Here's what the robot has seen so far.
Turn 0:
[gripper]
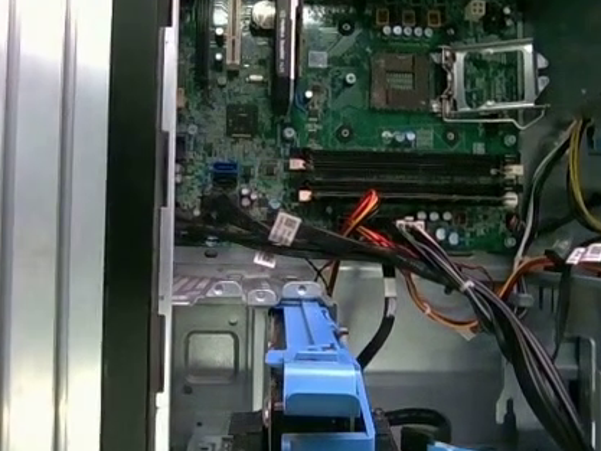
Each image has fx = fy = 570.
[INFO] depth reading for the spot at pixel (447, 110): 16 inches
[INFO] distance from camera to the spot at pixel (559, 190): 17 inches
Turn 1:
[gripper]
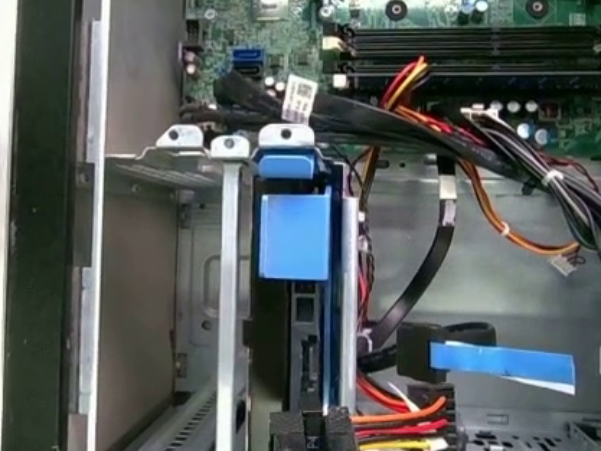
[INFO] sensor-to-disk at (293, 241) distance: 7 inches
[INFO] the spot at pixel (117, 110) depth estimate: 9 inches
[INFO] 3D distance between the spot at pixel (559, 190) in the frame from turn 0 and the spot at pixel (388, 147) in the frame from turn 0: 5 inches
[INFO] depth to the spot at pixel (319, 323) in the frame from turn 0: 7 inches
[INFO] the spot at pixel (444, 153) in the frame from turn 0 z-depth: 16 inches
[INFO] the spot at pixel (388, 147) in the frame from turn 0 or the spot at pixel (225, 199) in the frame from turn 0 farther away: The spot at pixel (388, 147) in the frame from turn 0
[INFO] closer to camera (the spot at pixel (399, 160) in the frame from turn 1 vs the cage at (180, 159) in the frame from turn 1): The cage at (180, 159) in the frame from turn 1
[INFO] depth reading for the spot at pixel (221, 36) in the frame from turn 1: 13 inches
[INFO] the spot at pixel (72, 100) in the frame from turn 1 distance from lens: 7 inches
